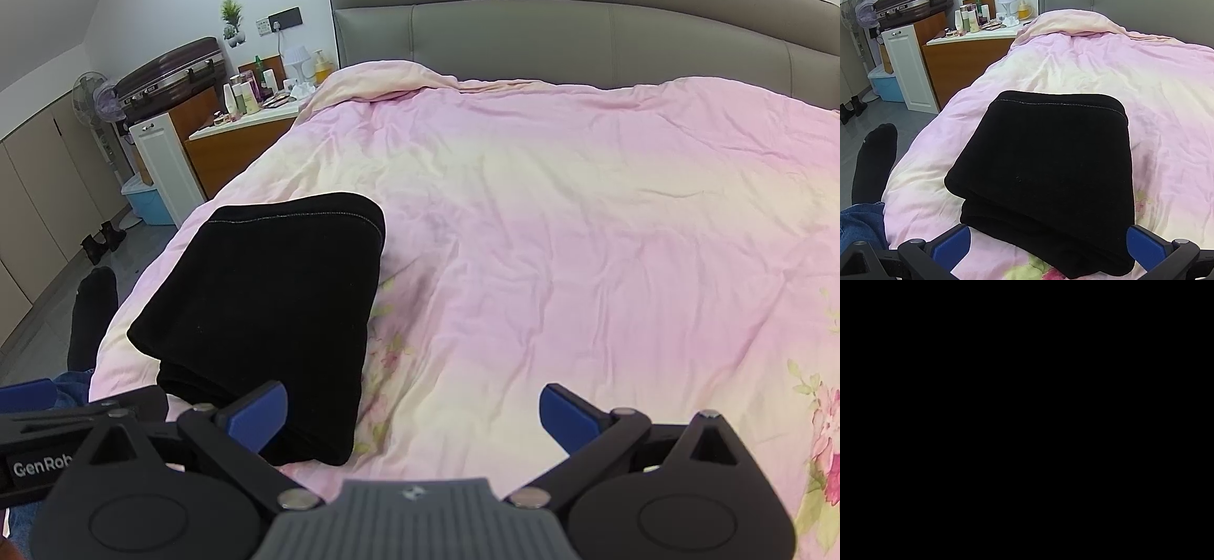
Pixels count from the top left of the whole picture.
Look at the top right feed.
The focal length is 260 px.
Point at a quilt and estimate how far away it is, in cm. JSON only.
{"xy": [1203, 128], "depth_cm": 50.8}
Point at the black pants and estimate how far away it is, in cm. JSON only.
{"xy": [1047, 173], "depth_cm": 33.9}
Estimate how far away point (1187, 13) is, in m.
0.908
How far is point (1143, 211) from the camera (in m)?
0.366
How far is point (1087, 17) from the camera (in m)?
0.858
